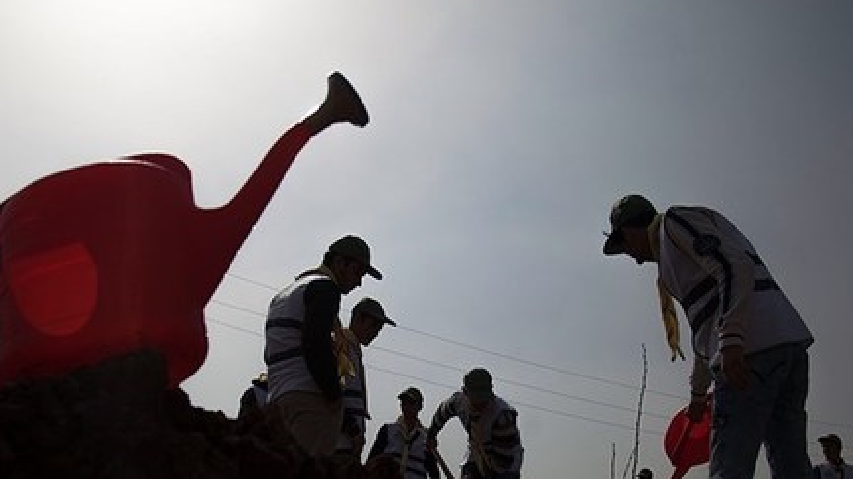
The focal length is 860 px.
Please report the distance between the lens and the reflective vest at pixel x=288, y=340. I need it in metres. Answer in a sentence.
It's about 4.11 m away.
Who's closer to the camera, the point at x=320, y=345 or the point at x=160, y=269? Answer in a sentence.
The point at x=160, y=269 is closer to the camera.
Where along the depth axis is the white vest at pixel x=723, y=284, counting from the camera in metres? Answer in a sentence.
It's about 3.57 m away.
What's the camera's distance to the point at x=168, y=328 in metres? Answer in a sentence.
The point at x=168, y=328 sits about 2.60 m away.
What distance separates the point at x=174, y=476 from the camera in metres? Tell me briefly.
Looks like 2.02 m.
